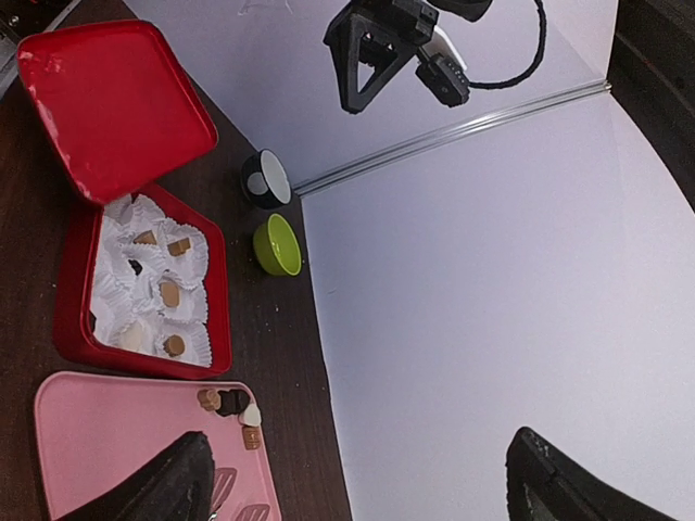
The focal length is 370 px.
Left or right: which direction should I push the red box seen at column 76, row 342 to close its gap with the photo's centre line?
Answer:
right
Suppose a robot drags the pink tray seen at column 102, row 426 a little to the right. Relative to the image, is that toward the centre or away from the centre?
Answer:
toward the centre
